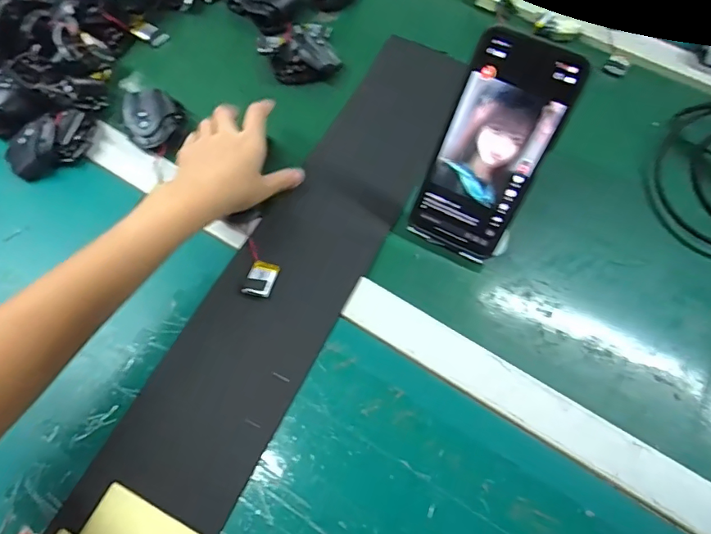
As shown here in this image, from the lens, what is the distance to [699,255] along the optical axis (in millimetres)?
435

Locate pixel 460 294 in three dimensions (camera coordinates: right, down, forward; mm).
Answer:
(93, 24, 423)

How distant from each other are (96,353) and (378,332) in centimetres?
23.1

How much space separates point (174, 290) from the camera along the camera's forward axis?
411 millimetres

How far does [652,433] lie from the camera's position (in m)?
0.375

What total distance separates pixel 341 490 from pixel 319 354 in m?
0.102

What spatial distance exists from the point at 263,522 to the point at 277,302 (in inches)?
6.43

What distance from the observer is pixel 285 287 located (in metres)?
0.407

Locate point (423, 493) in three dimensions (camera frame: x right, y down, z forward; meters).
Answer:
(0.050, 0.164, 0.348)

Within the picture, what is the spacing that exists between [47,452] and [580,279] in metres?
0.456

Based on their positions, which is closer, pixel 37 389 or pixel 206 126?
pixel 37 389

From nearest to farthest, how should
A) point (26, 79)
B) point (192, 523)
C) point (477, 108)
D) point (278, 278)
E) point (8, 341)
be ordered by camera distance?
point (8, 341) < point (192, 523) < point (477, 108) < point (278, 278) < point (26, 79)

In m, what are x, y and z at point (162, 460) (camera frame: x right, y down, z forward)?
(-0.143, 0.144, 0.357)

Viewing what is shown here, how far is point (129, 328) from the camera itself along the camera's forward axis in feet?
1.306

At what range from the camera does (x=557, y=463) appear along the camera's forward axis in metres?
0.357

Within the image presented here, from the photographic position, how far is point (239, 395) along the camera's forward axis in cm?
37.7

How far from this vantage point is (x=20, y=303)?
281mm

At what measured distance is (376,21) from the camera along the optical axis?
0.585m

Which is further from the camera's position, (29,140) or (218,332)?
(29,140)

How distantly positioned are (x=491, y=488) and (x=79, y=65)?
0.544 metres

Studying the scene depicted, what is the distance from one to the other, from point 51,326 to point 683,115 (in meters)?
0.582

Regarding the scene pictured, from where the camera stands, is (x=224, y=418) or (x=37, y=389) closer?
(x=37, y=389)

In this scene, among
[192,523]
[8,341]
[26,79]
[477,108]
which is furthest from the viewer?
[26,79]
